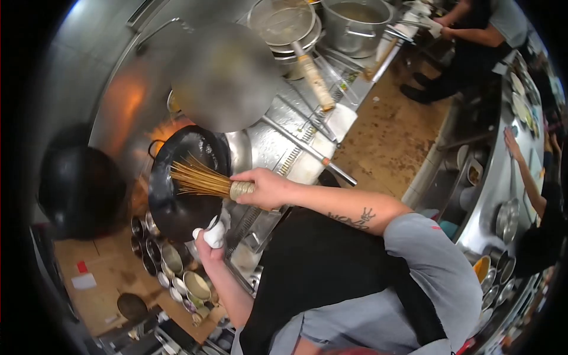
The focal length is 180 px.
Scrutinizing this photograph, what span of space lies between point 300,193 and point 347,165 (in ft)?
3.444

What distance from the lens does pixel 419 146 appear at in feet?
4.033

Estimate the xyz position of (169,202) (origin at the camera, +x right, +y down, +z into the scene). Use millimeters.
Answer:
(-510, 110, 594)

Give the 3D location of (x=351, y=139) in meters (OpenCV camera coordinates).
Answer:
(0.417, -0.278, 1.344)

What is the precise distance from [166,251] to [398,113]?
72.40 inches

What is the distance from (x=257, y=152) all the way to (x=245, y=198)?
1.413 feet

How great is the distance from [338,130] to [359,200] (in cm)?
38.4

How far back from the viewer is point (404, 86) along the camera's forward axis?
1.188 m

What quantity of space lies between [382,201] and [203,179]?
1.283 feet

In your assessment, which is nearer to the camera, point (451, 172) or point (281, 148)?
point (281, 148)

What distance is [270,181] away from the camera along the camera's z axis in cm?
34.7

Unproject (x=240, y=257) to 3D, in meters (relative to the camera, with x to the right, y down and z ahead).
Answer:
(-0.234, 0.340, 0.675)

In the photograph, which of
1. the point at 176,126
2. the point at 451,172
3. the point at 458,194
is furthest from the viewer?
the point at 451,172

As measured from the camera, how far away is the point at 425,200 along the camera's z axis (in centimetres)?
108.8

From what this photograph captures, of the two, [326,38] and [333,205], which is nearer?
[333,205]

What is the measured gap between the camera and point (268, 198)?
0.347 m

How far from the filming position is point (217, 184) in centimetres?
39.0

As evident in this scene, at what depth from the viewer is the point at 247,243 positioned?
0.639 m

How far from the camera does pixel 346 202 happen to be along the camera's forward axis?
1.080 ft

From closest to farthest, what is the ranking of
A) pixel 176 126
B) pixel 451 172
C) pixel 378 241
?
1. pixel 378 241
2. pixel 176 126
3. pixel 451 172

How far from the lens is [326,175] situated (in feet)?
4.427

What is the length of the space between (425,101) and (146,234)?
7.155 ft
